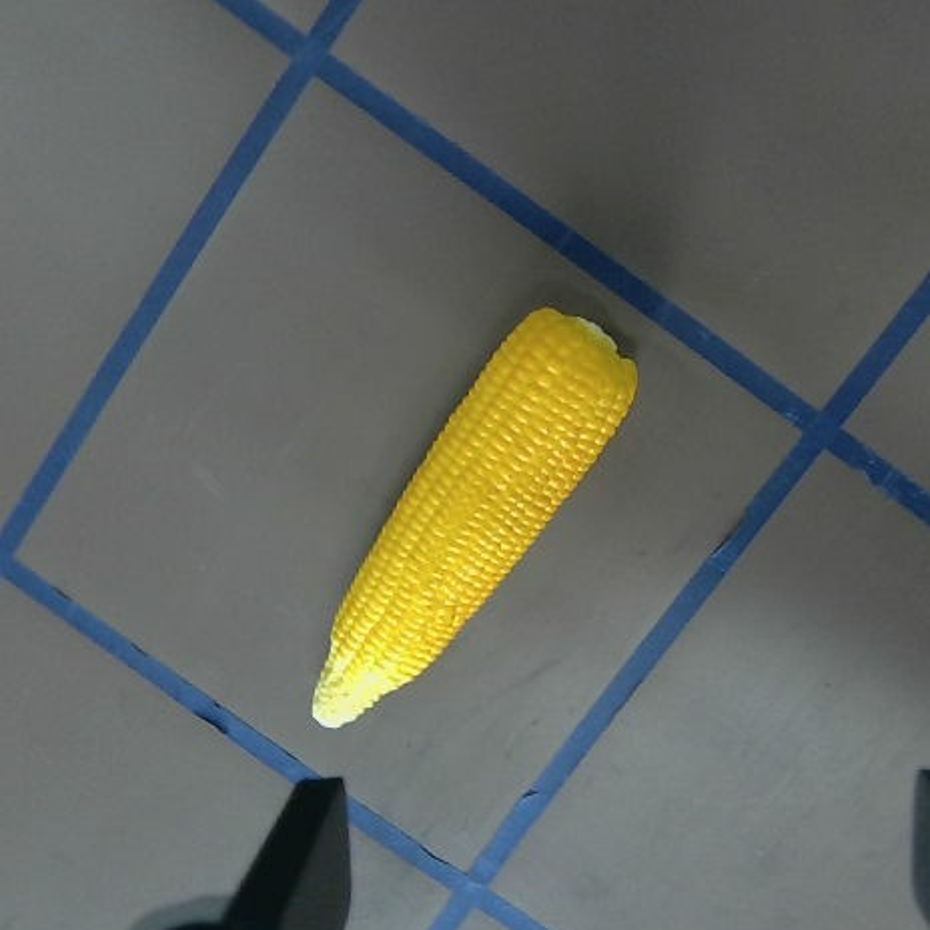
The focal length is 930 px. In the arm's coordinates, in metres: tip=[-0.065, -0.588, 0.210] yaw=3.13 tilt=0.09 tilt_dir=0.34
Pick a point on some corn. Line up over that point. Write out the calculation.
Corn: pixel (552, 397)
Where the gripper would land: (628, 537)
Error right in the picture ≈ -0.025 m
Error up in the picture ≈ 0.059 m
Picture right, in the arm's axes = (cos(yaw), sin(yaw)) = (cos(3.13), sin(3.13)) = (-1.000, 0.012)
Picture up, in the arm's axes = (-sin(yaw), cos(yaw)) = (-0.012, -1.000)
Move = error right × picture right + error up × picture up = -0.025 × (-1.000, 0.012) + 0.059 × (-0.012, -1.000) = (0.024, -0.059) m
New position = tip + move = (-0.065, -0.588) + (0.024, -0.059) = (-0.041, -0.647) m
Length of the move = √(0.024² + (-0.059)²) = 0.064 m
Lined up before moving (within 0.02 m)? 0.064 ≥ 0.02, so no
